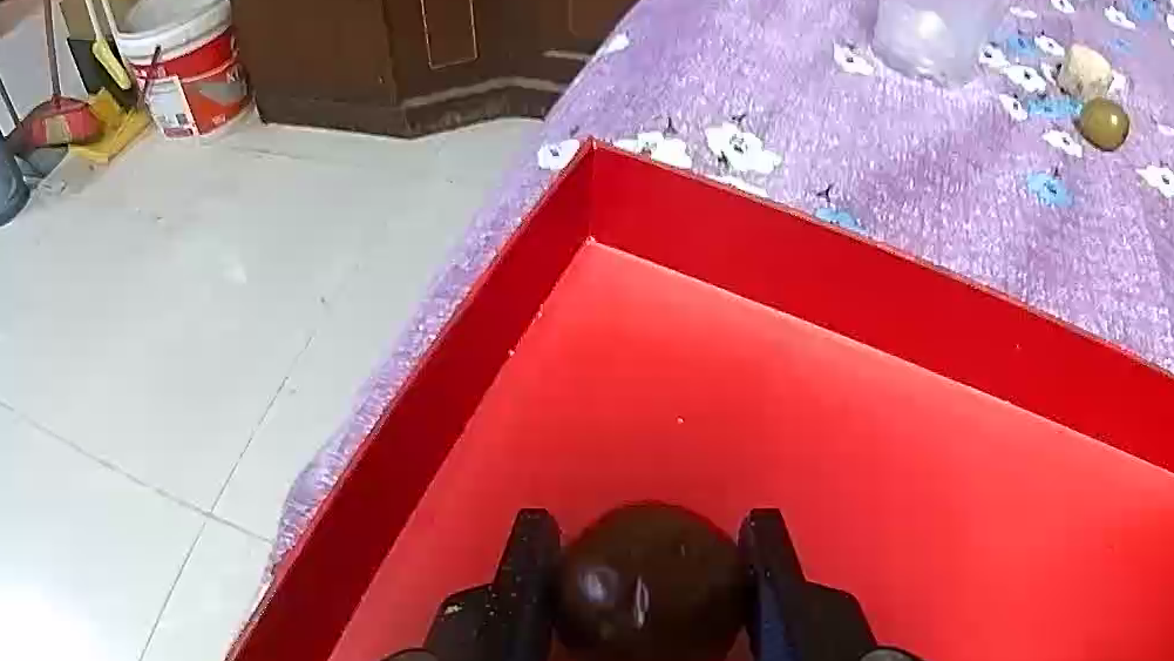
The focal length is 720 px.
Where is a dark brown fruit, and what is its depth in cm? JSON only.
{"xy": [649, 591], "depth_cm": 10.1}
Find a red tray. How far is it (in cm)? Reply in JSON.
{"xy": [1033, 506], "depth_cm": 16.4}
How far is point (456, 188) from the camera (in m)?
1.354
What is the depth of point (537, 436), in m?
0.161
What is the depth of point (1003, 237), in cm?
23.5
